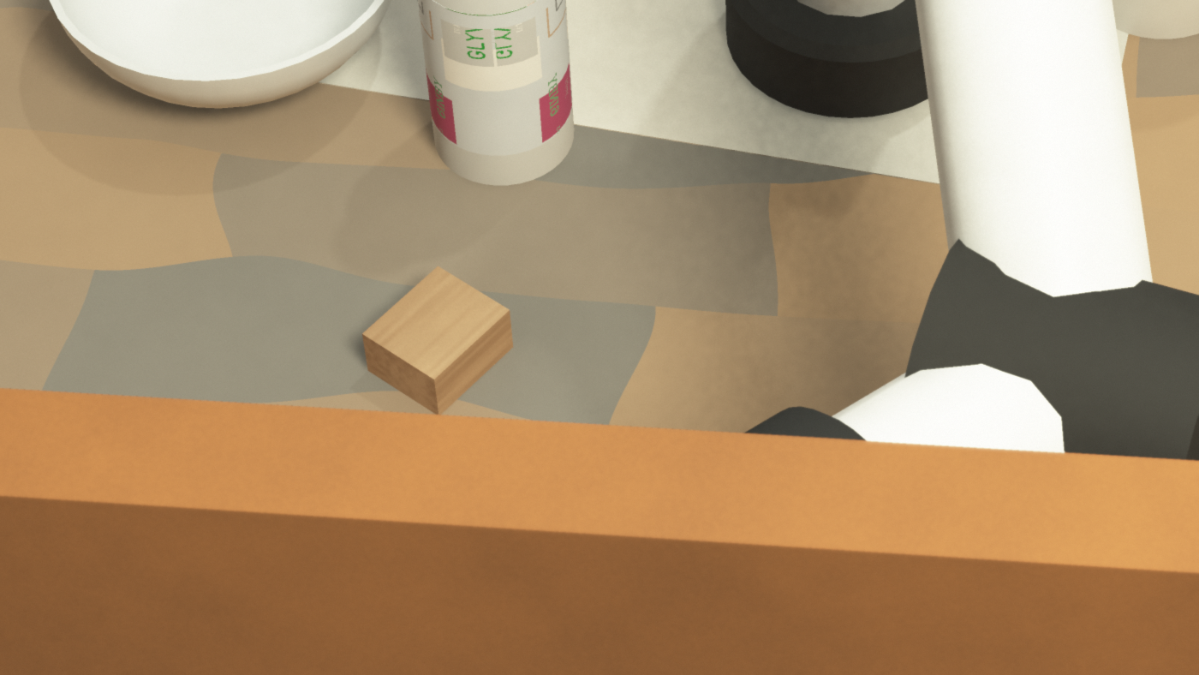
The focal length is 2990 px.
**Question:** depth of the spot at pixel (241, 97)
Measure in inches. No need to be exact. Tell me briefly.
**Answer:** Approximately 40 inches.

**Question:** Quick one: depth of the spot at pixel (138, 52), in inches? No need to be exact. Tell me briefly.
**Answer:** It's roughly 42 inches from the lens.

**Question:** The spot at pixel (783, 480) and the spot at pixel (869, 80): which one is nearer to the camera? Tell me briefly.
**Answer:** That would be the spot at pixel (783, 480).

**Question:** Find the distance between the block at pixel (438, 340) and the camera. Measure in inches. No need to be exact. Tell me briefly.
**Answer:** That's 38 inches.

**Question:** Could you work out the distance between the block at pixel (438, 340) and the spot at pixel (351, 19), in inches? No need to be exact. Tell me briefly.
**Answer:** It's about 6 inches.

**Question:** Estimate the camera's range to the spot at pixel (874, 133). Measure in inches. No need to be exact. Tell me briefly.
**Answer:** It's about 41 inches away.

